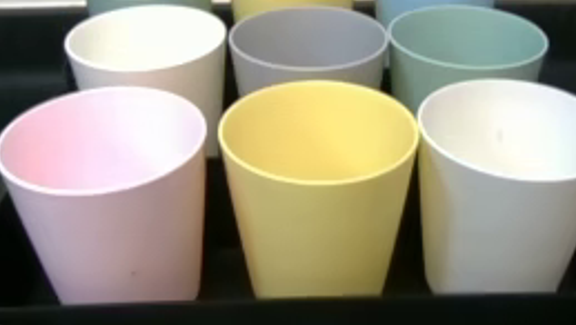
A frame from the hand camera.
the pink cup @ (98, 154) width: 6.9 centimetres
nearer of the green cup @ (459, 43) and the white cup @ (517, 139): The white cup
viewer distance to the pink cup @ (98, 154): 30.1 centimetres
